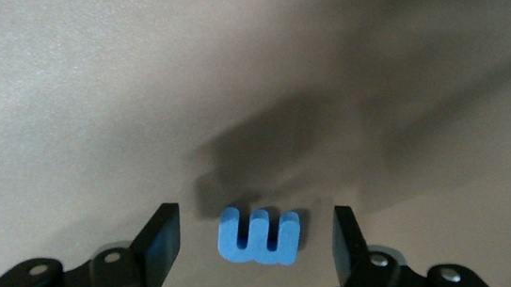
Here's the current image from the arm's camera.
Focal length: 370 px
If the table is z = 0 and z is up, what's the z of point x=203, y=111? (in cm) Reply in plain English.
Its height is 0.0 centimeters.
